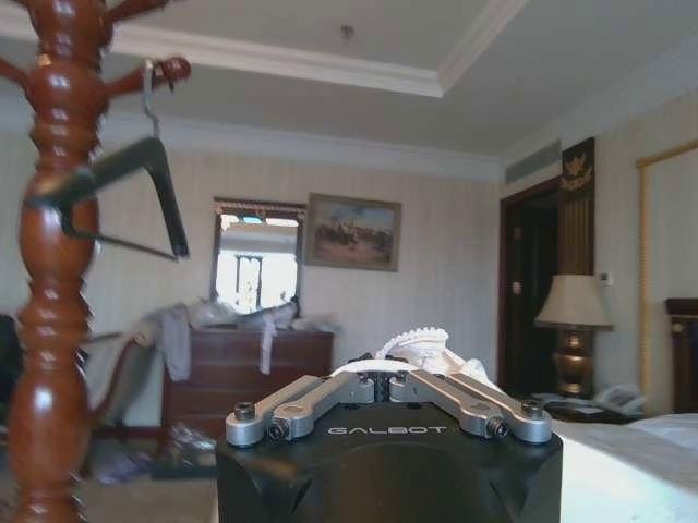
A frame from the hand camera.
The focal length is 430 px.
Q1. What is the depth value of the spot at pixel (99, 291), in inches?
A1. 128.6 in from the camera.

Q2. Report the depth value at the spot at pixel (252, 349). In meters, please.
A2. Maybe 2.994 m.

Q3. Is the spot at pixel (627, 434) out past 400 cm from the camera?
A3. no

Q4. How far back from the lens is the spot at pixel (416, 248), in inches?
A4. Around 149.9 in.

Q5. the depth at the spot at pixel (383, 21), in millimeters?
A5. Somewhere near 2313 mm.

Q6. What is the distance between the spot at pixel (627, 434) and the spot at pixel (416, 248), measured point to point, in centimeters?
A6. They're about 238.6 cm apart.

